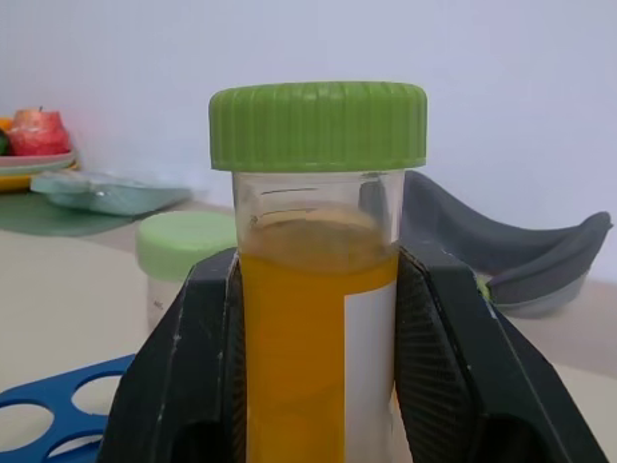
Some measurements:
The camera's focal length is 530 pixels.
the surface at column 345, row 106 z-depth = 7.0 centimetres
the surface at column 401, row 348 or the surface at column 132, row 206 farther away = the surface at column 132, row 206
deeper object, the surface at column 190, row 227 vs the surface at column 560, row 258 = the surface at column 560, row 258
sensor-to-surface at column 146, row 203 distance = 56.8 centimetres
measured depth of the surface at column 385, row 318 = 8.1 centimetres
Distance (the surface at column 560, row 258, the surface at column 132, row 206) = 40.5 centimetres
